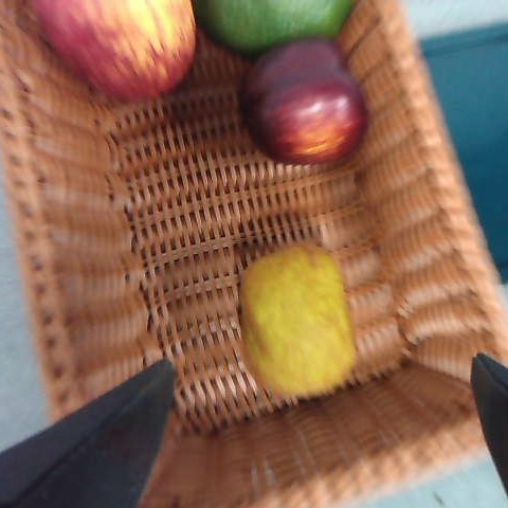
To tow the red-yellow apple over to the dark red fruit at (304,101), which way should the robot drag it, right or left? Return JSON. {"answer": "right"}
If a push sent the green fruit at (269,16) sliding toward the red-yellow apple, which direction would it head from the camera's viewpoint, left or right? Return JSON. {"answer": "left"}
